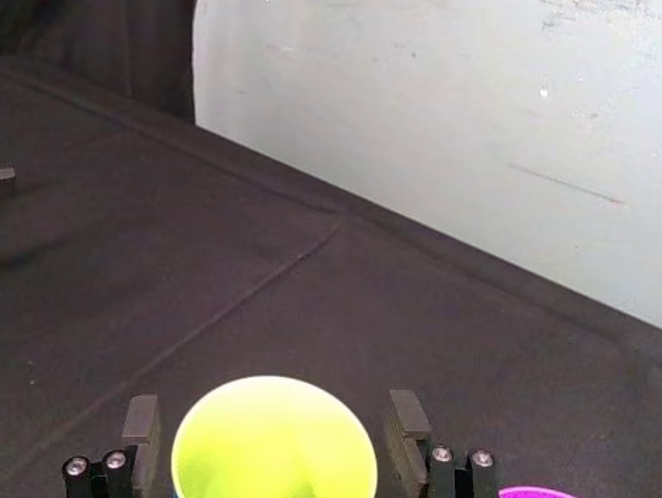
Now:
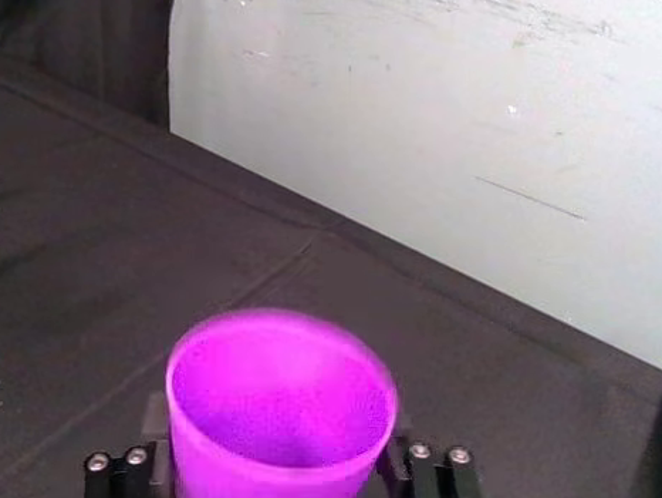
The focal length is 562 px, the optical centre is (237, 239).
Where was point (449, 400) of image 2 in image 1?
[481, 380]
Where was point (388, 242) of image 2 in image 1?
[416, 226]
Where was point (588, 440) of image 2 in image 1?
[629, 419]
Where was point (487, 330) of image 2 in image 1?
[520, 311]
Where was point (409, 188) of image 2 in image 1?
[438, 178]
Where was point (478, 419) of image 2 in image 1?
[511, 398]
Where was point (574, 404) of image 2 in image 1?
[613, 384]
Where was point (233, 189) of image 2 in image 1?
[259, 178]
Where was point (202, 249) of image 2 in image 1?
[228, 236]
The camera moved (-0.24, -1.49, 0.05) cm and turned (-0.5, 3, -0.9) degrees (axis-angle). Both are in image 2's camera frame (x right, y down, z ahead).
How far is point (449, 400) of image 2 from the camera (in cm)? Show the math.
Same point in image 1: (481, 380)
Lens distortion: small
Corrected for the turn = (481, 380) rotated by (0.5, -3, 0.9) degrees = (444, 375)
Shift in y = 375 - 400 = -25 px
Pixels from centre = 375 - 239 = 136 px
Depth = (focal length × move down - pixels from centre × move ahead) / shift = (562 × (-1.49) - 136 × 0.05) / (-25) = (-837.38 - 6.8) / (-25) = -844.18 / (-25) = 33.8 cm
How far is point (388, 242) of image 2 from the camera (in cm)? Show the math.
Same point in image 1: (416, 226)
Lens distortion: small
Corrected for the turn = (416, 226) rotated by (0.5, -3, 0.9) degrees = (384, 224)
Shift in y = 224 - 242 = -18 px
Pixels from centre = 224 - 239 = -15 px
Depth = (focal length × move down - pixels from centre × move ahead) / shift = (562 × (-1.49) - (-15) × 0.05) / (-18) = (-837.38 - (-0.75)) / (-18) = -836.63 / (-18) = 46.5 cm
